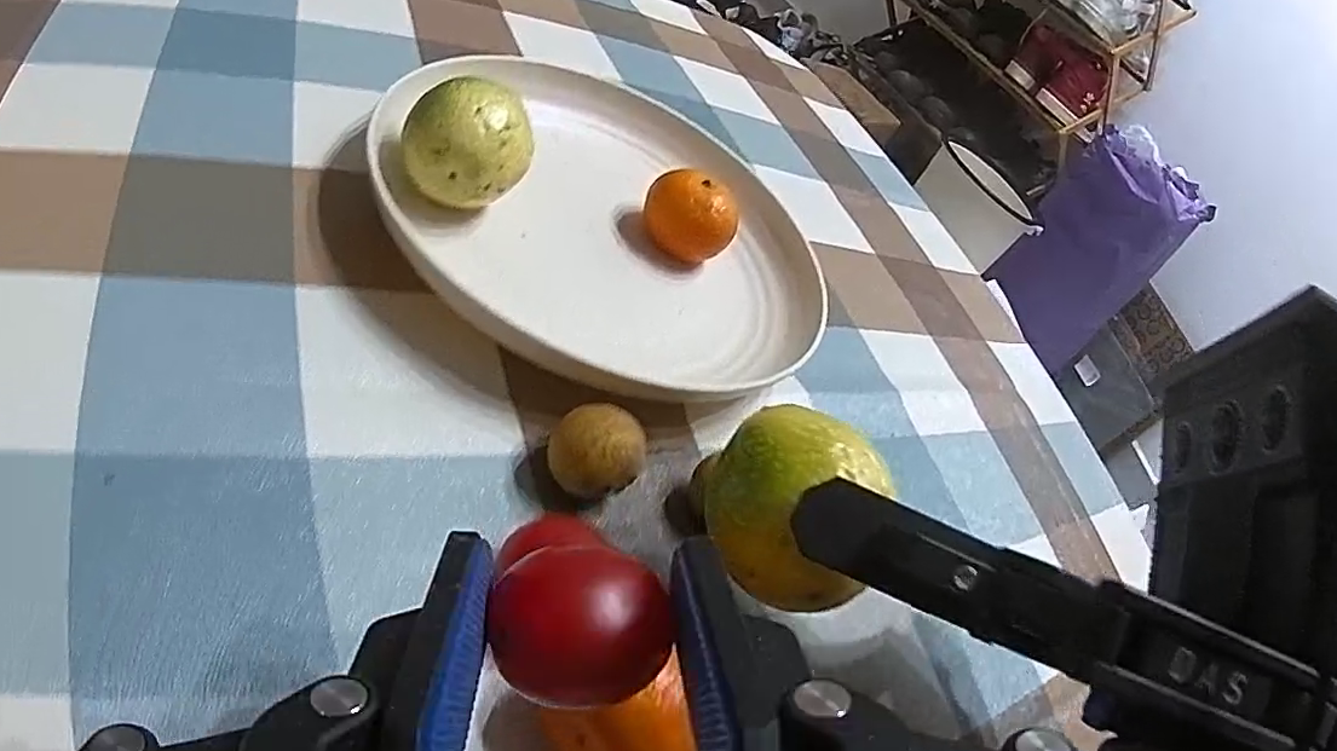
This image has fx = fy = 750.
1. To get to the small brown fruit at (594,449), does the yellow-green fruit at (470,140) need to travel up or down in the frame?
Down.
2. Is the yellow-green fruit at (470,140) narrower than 0.02 m or not?
Nope.
3. Looking at the picture, is the cream plate at (601,307) down or up from the orange fruit at (621,744)? Just say which.
Up.
